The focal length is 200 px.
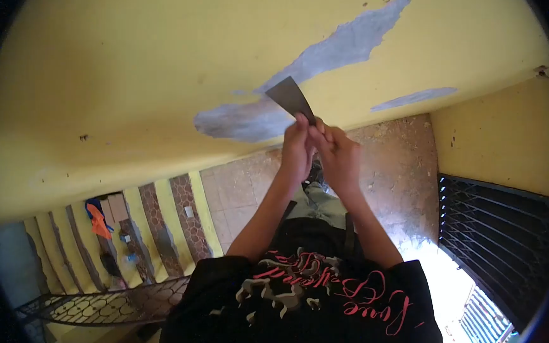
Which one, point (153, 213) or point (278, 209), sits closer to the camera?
point (278, 209)

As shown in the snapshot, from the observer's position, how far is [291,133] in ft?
1.054

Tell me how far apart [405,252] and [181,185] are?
2601 mm

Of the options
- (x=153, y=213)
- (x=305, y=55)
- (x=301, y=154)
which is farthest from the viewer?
(x=153, y=213)

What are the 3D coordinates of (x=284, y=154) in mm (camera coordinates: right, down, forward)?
(17, -29, 328)

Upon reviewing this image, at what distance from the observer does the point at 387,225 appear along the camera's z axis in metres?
1.661

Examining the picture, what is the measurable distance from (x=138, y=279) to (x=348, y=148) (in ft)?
7.991

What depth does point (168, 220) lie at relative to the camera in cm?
174.6

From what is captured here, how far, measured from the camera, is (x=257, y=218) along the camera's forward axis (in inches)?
14.39

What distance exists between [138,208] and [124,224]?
0.877ft

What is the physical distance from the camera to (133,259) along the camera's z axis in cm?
154.8

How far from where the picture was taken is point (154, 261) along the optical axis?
1688 millimetres

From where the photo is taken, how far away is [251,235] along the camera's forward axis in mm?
374

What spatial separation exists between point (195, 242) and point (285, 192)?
193.4 centimetres

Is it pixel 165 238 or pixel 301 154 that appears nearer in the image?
pixel 301 154

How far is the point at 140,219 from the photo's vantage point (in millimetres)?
1640

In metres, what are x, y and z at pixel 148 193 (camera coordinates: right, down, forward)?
(-1.315, 0.240, 1.720)

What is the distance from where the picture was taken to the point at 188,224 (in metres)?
1.927

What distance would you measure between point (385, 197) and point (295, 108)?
5.933ft

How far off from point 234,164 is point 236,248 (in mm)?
1655

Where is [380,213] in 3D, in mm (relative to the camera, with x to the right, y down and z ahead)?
(1043, 423, 1691)

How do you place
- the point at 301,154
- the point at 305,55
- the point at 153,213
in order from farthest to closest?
1. the point at 153,213
2. the point at 301,154
3. the point at 305,55

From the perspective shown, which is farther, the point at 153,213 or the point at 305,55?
the point at 153,213
